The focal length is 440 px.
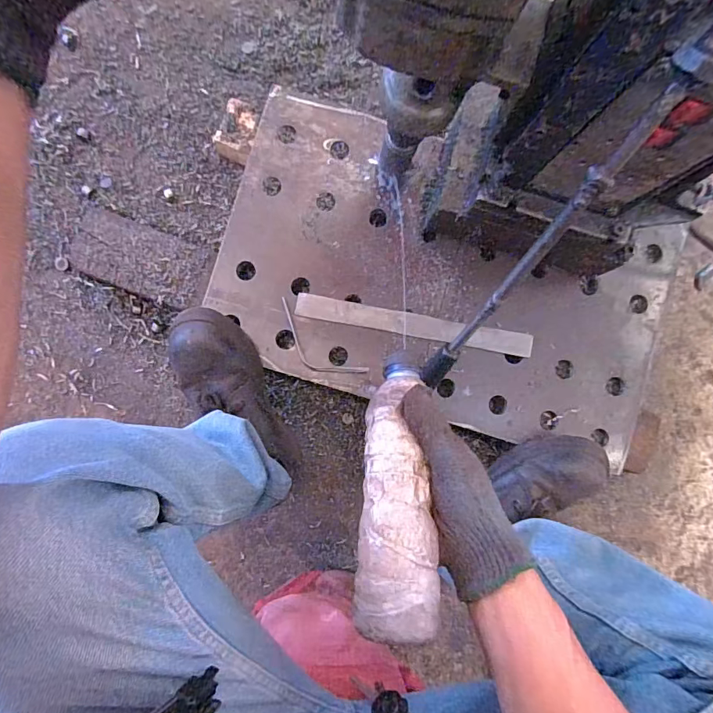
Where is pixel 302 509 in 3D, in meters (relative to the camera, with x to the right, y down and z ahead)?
(-0.084, 0.239, 0.662)

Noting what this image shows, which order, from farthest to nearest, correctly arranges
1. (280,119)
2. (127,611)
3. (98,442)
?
1. (280,119)
2. (98,442)
3. (127,611)

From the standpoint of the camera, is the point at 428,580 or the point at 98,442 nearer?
the point at 98,442

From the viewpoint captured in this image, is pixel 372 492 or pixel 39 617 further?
pixel 372 492

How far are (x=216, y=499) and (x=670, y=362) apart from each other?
75.3 cm

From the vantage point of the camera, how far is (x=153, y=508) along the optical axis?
261 millimetres

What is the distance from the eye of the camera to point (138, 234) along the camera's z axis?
63.0 centimetres

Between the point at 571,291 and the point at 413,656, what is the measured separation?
0.59m

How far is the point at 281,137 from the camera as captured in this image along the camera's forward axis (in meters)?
0.62

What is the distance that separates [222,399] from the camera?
20.33 inches

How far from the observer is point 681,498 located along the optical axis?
0.73 meters

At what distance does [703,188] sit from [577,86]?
292 mm

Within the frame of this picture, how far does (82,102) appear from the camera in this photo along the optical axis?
702 millimetres

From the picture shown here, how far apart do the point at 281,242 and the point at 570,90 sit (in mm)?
359

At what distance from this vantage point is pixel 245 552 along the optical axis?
643 mm

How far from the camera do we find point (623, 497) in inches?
28.32

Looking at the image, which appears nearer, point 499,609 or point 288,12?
point 499,609

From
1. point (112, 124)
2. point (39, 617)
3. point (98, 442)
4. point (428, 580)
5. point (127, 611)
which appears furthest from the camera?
point (112, 124)

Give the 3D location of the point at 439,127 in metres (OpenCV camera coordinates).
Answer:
(0.085, -0.237, 0.492)

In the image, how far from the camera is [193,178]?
0.70m

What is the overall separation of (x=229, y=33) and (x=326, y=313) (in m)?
0.51

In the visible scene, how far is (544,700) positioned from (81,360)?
694 mm

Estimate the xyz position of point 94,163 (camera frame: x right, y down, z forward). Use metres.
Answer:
(-0.408, -0.295, 0.686)
